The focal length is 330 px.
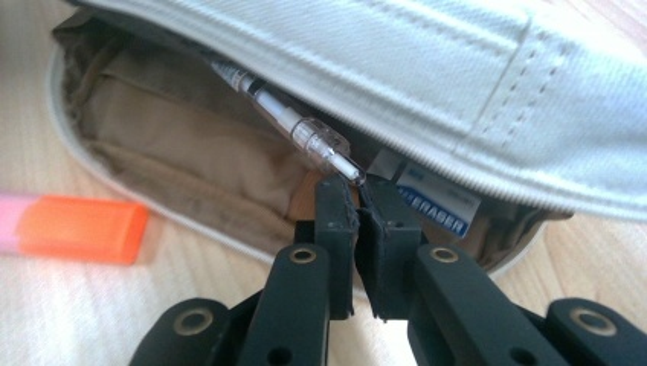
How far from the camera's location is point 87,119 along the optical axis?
0.504ft

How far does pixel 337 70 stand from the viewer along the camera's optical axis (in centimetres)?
8.1

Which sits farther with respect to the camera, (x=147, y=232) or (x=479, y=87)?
(x=147, y=232)

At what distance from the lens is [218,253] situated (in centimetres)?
13.6

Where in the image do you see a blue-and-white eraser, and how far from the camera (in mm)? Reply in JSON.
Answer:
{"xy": [435, 202], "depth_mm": 125}

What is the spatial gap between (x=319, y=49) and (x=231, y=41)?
3.1cm

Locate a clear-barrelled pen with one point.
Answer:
(305,131)

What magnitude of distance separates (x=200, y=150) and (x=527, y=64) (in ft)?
0.414

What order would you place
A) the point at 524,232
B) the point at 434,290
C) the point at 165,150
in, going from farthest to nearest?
the point at 165,150 → the point at 524,232 → the point at 434,290

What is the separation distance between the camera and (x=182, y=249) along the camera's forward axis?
13.6 centimetres

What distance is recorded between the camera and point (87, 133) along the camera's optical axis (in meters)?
0.150

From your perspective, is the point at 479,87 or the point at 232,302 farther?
the point at 232,302

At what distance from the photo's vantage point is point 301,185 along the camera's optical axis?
0.139 meters

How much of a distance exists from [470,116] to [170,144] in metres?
0.127

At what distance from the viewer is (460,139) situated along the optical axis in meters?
0.077

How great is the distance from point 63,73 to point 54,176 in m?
0.047

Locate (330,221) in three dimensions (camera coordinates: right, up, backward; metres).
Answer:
(0.002, -0.009, -0.076)

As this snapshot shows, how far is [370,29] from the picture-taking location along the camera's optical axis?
72mm

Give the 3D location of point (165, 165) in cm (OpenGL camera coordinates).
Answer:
(-6.9, 0.7, -14.4)
